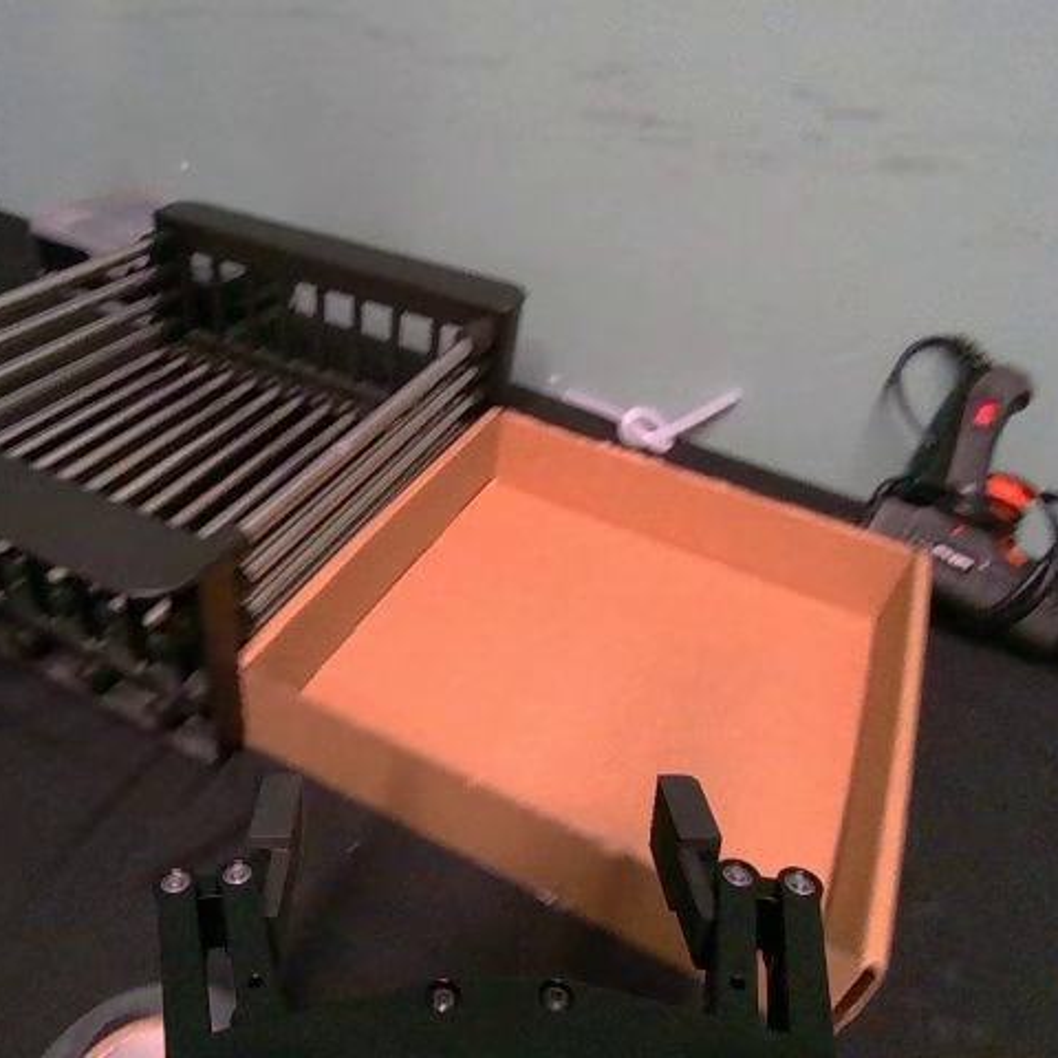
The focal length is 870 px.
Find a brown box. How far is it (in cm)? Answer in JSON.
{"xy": [574, 618], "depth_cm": 36.2}
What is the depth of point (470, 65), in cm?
44.9
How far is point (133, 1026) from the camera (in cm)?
21.7
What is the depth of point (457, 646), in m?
0.344
